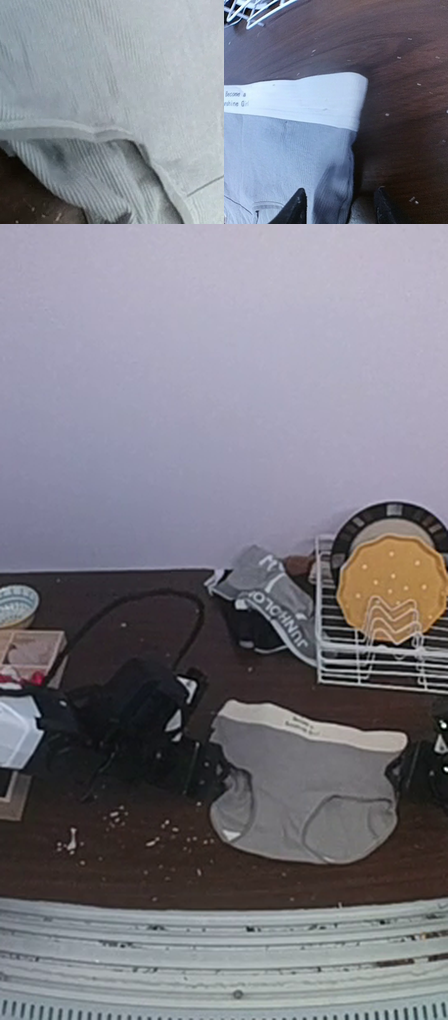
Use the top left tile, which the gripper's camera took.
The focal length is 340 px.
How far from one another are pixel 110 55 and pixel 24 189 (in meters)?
0.079

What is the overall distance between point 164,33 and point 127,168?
0.270ft

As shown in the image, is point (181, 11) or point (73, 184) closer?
point (73, 184)

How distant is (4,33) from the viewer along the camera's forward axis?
5.97 inches

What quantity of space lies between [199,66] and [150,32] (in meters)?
0.039

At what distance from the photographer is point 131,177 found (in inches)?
6.40

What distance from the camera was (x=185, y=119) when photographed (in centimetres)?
19.1

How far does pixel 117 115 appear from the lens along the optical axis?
0.171 m

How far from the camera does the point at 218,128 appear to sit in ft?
0.657

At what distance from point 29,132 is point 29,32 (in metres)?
0.051

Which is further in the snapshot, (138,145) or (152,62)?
(152,62)

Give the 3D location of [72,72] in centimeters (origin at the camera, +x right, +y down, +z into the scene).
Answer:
(-1.9, -1.9, 16.5)

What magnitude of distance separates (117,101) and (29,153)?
0.054 m

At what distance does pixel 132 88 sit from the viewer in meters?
0.181

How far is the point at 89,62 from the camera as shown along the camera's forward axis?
0.557 ft

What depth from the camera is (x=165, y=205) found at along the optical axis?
0.172m

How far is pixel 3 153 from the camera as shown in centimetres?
14.9

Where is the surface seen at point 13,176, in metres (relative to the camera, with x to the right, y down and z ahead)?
(-0.044, 0.030, 0.149)

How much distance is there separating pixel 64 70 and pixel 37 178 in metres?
0.053

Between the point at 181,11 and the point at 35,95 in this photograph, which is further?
the point at 181,11

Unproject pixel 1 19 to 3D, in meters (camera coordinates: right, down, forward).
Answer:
(-0.051, -0.044, 0.152)
